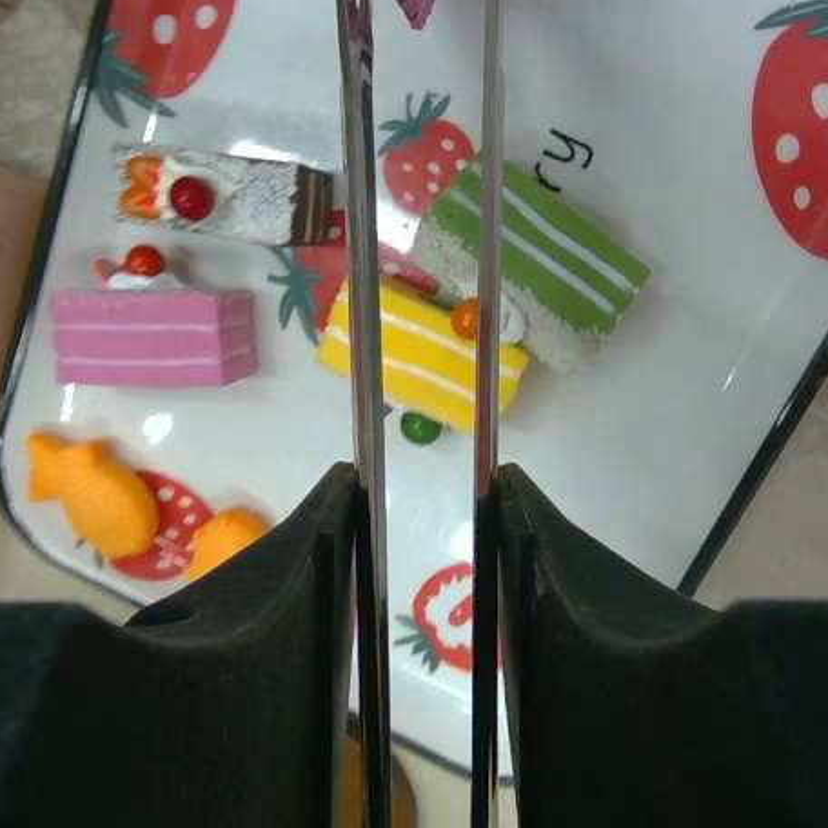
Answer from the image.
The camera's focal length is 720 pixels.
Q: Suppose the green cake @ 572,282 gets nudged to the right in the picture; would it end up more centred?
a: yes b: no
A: b: no
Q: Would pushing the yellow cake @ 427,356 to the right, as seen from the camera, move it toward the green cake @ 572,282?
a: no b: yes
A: b: yes
